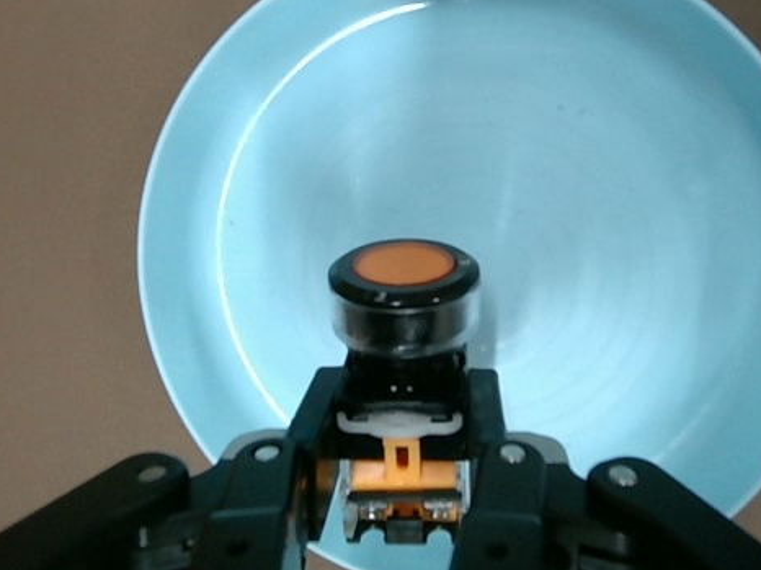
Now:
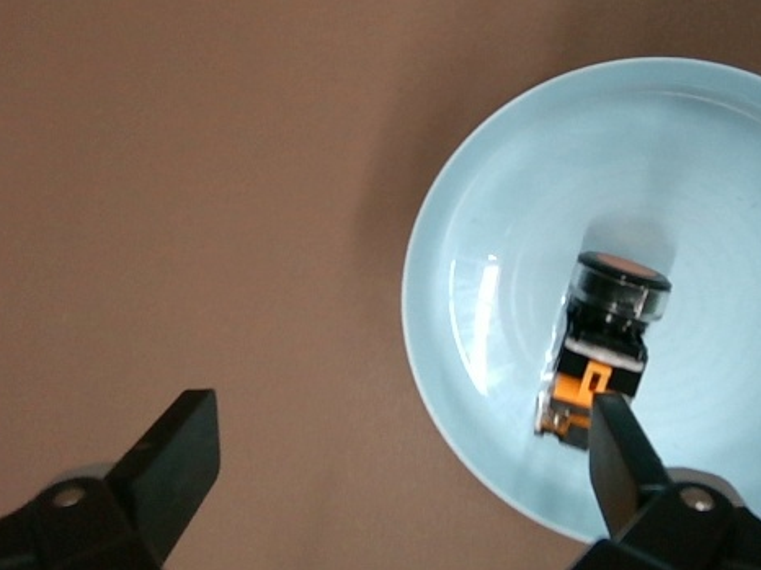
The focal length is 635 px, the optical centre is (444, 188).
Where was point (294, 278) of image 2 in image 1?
[48, 352]
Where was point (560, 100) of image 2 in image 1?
[284, 35]
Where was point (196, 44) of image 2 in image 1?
out of view
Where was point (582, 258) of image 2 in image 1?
[363, 245]
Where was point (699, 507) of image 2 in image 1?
on the gripper
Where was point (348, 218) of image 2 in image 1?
[87, 259]
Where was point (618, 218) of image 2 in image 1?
[412, 174]
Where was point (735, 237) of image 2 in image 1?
[570, 161]
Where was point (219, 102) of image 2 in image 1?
out of view
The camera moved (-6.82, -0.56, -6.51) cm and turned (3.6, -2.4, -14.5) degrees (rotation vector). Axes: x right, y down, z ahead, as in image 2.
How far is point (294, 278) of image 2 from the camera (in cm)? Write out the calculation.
In image 1: (48, 352)
Lens distortion: small
Corrected for the turn = (48, 352) rotated by (-3.6, 2.4, 14.5) degrees = (46, 289)
Parallax in x = 46 − 294 = -248 px
Pixels from centre = 46 − 444 = -398 px
Depth = (focal length × move right − pixels from centre × move ahead) ÷ parallax = (635 × (-6.82) − (-398) × (-6.51)) ÷ (-248) = (-4330.7 − 2590.98) ÷ (-248) = -6921.68 ÷ (-248) = 27.9 cm
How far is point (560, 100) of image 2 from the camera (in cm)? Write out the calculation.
In image 1: (284, 35)
Lens distortion: small
Corrected for the turn = (284, 35) rotated by (-3.6, 2.4, 14.5) degrees = (351, 46)
Parallax in x = 351 − 560 = -209 px
Pixels from centre = 351 − 444 = -93 px
Depth = (focal length × move right − pixels from centre × move ahead) ÷ parallax = (635 × (-6.82) − (-93) × (-6.51)) ÷ (-209) = (-4330.7 − 605.43) ÷ (-209) = -4936.13 ÷ (-209) = 23.6 cm
